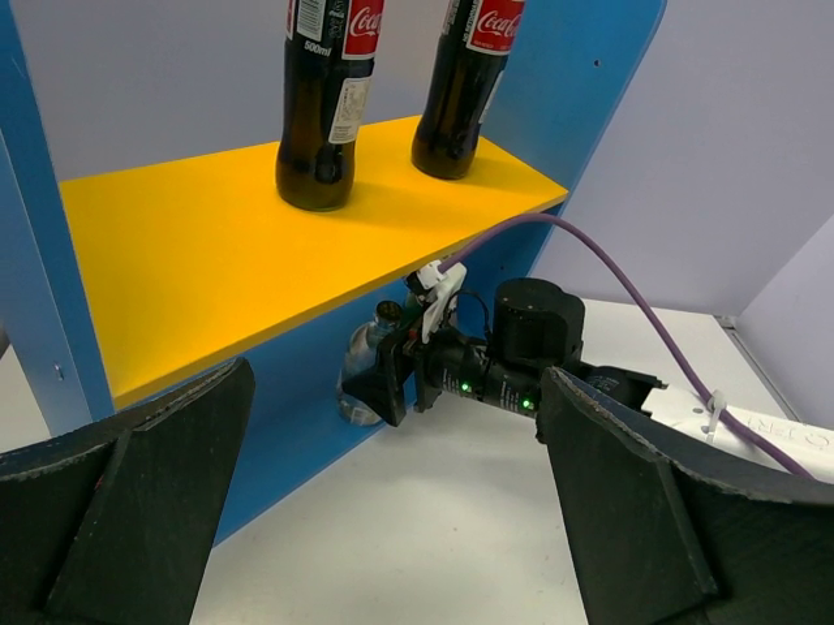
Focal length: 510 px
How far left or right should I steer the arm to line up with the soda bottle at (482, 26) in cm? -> right 5.7 cm
